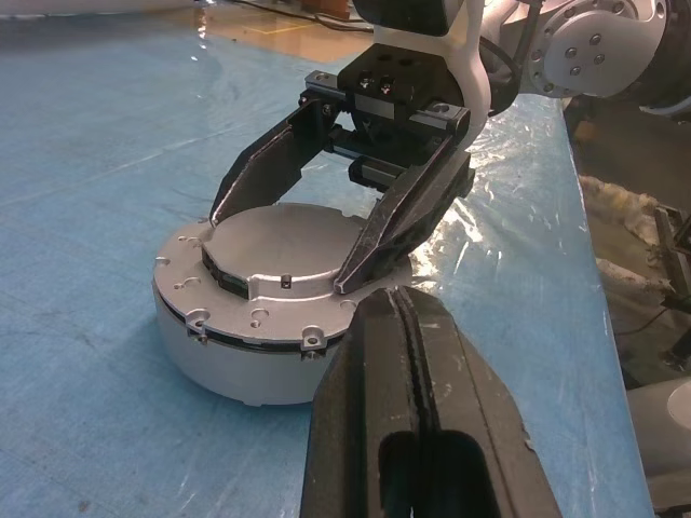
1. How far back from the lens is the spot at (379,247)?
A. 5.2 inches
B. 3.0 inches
A.
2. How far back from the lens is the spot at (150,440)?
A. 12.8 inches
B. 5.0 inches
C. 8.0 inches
B.
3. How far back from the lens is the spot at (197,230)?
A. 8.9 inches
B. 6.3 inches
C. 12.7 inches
B.
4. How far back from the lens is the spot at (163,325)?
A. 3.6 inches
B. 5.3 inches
B.
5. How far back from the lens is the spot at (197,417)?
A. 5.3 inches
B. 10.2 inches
A.
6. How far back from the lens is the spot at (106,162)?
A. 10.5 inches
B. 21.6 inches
A.
